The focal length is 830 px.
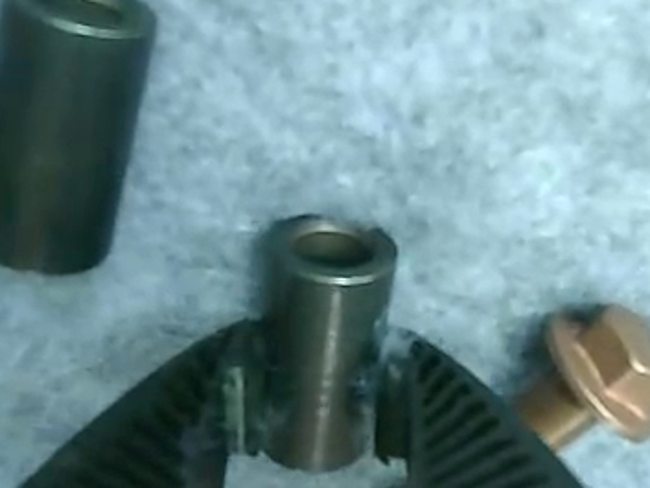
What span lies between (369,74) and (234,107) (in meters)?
0.02

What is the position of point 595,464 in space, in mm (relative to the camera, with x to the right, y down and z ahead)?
(44, 36, 137)

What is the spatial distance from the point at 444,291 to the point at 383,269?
0.065ft

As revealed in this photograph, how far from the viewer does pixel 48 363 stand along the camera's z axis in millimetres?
133

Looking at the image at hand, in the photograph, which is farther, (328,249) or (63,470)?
(328,249)

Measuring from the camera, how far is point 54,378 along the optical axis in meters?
0.14

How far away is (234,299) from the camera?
4.94 inches

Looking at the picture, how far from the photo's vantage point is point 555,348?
0.12 meters

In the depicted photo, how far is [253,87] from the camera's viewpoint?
0.11 m

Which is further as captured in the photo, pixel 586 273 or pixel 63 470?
pixel 586 273

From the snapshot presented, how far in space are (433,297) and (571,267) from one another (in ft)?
0.07

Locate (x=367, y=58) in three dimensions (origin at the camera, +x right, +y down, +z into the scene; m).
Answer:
(0.005, -0.024, 0.106)

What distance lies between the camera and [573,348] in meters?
0.11

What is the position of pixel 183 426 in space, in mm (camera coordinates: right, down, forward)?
(-17, 21, 99)

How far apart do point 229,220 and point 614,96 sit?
0.181ft

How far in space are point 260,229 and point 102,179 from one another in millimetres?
25

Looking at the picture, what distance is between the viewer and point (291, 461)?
0.12 meters

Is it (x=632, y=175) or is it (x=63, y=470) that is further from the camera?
(x=632, y=175)

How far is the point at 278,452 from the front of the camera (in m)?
0.12

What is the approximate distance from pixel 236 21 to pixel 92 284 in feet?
0.15

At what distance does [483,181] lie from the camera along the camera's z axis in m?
0.11
